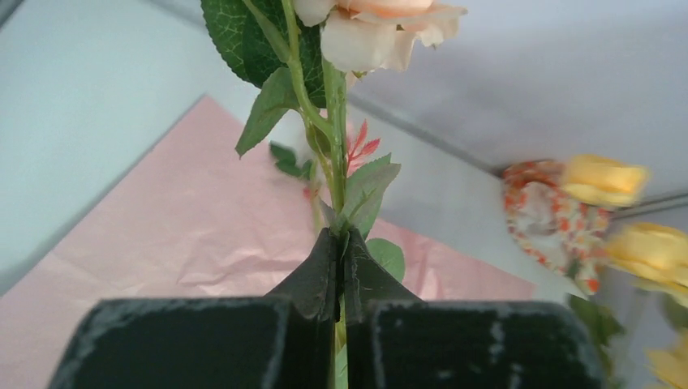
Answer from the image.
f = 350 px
Please verify whether the lens is less than 1 m from point column 599, row 23.
yes
distance camera point column 420, row 22
approximately 0.100 m
At what distance from the camera does point column 32, row 19 appear?
approximately 0.427 m
Please report the distance between the lens and point column 57, row 297.
approximately 0.363 m
I'm trying to figure out if point column 388, row 134 or point column 263, row 59 is closer to the camera. Which?
point column 263, row 59
Please tell me the depth of point column 53, row 327 as seen from the camera.
approximately 0.354 m
